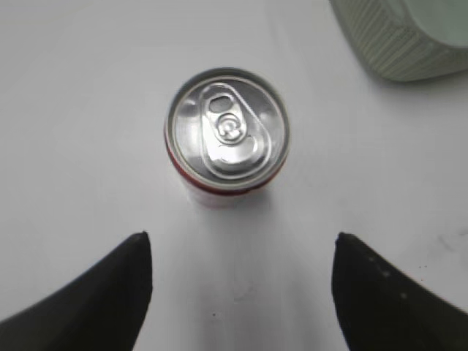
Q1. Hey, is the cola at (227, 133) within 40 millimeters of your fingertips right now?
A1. no

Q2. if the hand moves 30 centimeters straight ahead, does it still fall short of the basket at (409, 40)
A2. no

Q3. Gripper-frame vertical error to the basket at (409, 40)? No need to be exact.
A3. You'd move 6 centimeters up.

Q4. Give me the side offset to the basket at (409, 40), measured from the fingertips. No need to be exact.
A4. 14 centimeters to the right or so.

